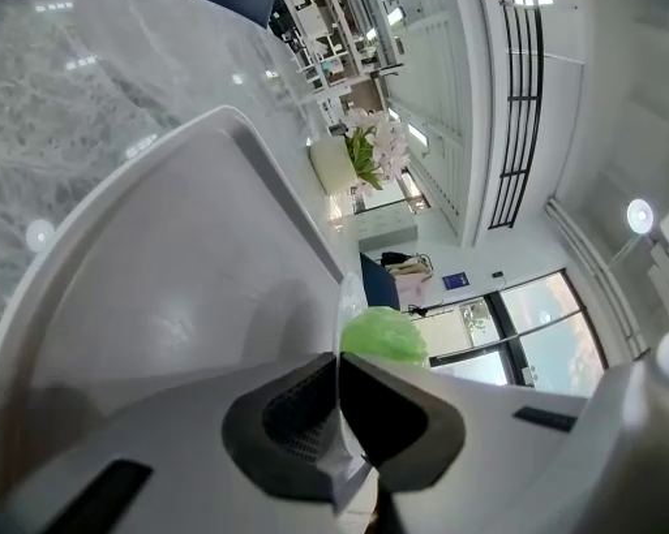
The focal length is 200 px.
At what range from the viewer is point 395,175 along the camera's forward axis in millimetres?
370

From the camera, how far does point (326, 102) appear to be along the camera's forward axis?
372.7 centimetres

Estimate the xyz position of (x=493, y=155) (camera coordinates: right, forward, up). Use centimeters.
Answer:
(215.2, 198.8, 148.8)

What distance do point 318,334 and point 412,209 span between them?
15.573 ft

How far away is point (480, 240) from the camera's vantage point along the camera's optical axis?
10.660 feet

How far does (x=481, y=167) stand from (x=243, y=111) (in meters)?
3.267

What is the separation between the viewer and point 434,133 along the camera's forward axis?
10.311 feet

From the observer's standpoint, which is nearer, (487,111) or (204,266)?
(204,266)

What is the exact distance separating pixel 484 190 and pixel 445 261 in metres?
1.426

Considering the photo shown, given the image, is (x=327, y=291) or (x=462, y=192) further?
(x=462, y=192)

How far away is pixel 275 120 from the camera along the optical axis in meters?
0.238

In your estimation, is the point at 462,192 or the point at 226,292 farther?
the point at 462,192

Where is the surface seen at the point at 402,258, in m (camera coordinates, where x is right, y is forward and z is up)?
(1.200, 3.375, 0.146)

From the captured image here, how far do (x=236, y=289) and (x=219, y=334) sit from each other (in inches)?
1.10

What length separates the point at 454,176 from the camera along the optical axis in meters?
3.172

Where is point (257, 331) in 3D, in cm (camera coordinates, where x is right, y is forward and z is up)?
(-4.9, 11.8, -4.1)

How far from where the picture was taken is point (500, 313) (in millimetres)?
2706

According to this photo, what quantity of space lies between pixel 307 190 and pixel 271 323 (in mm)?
233

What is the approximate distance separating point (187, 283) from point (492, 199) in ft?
12.358

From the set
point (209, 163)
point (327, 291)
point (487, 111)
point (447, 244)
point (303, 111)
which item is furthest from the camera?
point (447, 244)

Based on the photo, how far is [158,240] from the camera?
0.069m

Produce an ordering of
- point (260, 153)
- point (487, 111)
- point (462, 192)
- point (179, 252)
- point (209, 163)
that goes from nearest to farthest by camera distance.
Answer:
point (179, 252) → point (209, 163) → point (260, 153) → point (487, 111) → point (462, 192)

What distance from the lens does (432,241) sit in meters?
3.715
